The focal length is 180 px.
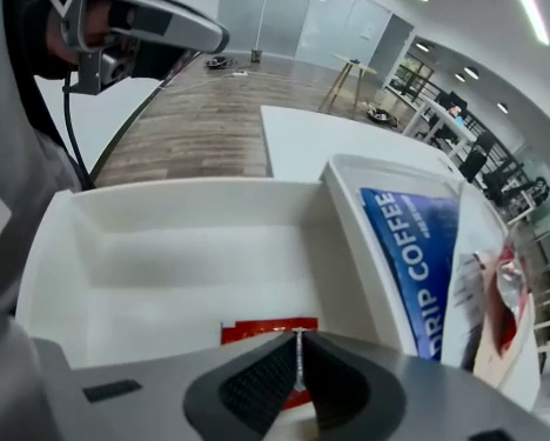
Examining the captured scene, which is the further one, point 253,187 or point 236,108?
point 236,108

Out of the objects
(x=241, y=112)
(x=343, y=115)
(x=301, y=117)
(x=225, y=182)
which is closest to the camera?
(x=225, y=182)

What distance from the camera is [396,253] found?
0.07 metres

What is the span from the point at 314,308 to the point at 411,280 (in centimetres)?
7.2

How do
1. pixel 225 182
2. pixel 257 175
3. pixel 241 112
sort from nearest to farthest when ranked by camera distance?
pixel 225 182, pixel 257 175, pixel 241 112

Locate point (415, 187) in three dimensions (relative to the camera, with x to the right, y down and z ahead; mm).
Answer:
(110, -30, 116)

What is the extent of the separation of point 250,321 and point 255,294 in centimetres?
1.9

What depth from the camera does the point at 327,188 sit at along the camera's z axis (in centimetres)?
11.5

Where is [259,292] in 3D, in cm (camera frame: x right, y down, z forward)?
(-1.2, 5.0, 11.8)

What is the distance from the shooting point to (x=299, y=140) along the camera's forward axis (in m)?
0.27

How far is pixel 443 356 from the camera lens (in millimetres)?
43

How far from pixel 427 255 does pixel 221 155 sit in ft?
4.87

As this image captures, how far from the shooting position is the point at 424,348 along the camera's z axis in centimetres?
4.6

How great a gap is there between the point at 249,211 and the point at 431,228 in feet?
0.39

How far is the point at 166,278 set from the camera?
11.8 cm

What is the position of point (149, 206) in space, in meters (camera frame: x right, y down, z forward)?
(-0.087, -0.011, 0.114)

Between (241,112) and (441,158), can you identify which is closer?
(441,158)

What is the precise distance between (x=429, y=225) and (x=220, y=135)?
171.8 cm

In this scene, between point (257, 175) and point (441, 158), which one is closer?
point (441, 158)

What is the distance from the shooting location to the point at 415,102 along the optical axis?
375.6cm

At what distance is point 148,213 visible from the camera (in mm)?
119

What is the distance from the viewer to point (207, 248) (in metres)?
0.13

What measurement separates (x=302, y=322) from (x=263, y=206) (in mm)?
86
